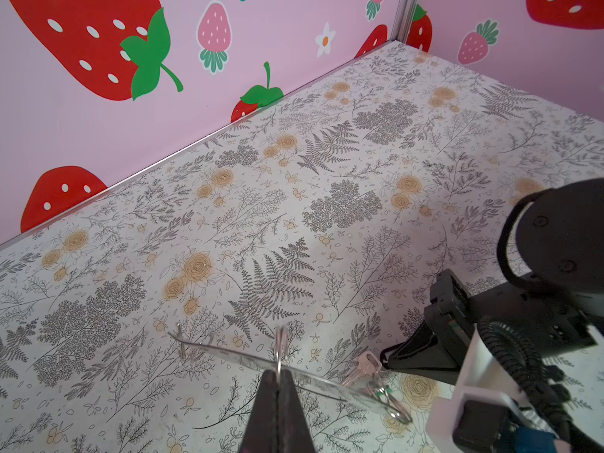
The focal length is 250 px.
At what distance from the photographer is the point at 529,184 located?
451 mm

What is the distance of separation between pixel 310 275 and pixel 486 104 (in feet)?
1.70

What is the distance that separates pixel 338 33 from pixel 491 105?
37.2cm

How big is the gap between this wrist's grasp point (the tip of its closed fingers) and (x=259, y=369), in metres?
0.23

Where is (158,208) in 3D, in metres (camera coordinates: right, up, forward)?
(-0.252, 0.028, 0.421)

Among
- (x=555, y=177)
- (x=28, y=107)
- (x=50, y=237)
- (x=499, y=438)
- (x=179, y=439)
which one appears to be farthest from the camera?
(x=555, y=177)

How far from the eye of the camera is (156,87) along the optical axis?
1.431ft

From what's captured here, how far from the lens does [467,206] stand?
0.43 meters

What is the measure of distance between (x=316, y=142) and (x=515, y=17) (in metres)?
0.50

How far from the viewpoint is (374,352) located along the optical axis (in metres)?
0.30

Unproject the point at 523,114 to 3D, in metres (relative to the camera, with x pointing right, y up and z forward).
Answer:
(0.428, 0.202, 0.550)

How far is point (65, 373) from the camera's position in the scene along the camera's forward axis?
27.9cm

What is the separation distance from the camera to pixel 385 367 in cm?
29.2

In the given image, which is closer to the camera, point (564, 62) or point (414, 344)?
point (414, 344)

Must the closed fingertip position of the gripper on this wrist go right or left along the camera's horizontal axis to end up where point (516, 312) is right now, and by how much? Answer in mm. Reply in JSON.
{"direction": "right", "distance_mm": 172}

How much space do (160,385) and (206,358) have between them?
5.9 cm

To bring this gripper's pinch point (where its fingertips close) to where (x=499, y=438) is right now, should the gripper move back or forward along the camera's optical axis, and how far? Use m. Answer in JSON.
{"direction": "forward", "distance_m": 0.051}

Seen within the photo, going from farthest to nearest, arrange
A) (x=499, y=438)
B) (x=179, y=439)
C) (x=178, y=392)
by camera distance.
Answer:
1. (x=178, y=392)
2. (x=179, y=439)
3. (x=499, y=438)

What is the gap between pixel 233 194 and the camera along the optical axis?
439 mm

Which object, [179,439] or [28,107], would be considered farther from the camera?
[28,107]

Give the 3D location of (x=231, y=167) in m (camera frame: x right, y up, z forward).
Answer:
(-0.137, 0.104, 0.477)

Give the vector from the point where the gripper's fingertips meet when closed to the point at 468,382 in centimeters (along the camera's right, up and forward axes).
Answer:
(11.9, -4.2, 8.3)

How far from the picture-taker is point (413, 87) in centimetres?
61.5

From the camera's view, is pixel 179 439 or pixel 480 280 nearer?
pixel 179 439

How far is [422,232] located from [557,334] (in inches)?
8.36

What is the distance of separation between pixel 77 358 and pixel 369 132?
1.912 feet

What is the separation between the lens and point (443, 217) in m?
0.41
